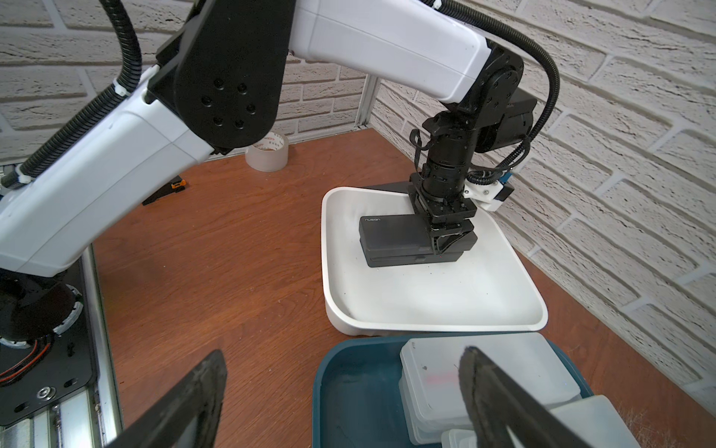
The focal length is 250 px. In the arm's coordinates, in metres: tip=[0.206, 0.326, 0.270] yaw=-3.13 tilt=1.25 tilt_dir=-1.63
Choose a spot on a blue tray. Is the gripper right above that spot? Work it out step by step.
Blue tray: at (359, 417)
Spot straight below the gripper: (291, 444)
Gap right in the picture ≈ 0.076 m
Gap up in the picture ≈ 0.025 m
Picture right, in the arm's axes = (cos(yaw), sin(yaw)) = (cos(-3.13), sin(-3.13)) = (-1.000, -0.012)
Picture up, in the arm's axes = (-sin(yaw), cos(yaw)) = (0.012, -1.000)
Move = gap right × picture right + gap up × picture up = 0.076 × (-1.000, -0.012) + 0.025 × (0.012, -1.000) = (-0.076, -0.026) m
New position = tip + move = (0.206, 0.326) + (-0.076, -0.026) = (0.130, 0.300) m
Distance to move = √((-0.076)² + (-0.026)²) = 0.080 m
Lined up (within 0.02 m)? 0.080 ≥ 0.02, so no
